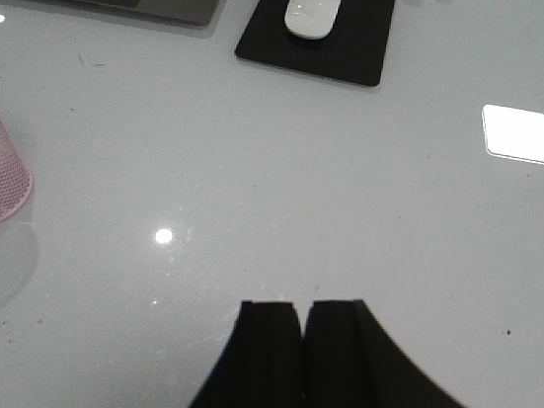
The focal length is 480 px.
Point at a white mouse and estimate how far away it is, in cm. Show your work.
Pixel: (314, 3)
Opposite edges: (288, 3), (335, 18)
Size in the image = √((335 − 288)² + (18 − 3)²) = 49 px
Real size ≈ 5.8 cm
Depth = focal length × real size ÷ size in the image = 480 × 5.8 ÷ 49 = 56.8 cm
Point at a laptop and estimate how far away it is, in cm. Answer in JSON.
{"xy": [183, 1], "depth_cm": 57.5}
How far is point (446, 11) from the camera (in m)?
0.638
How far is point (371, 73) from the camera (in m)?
0.543
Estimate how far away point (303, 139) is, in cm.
47.6
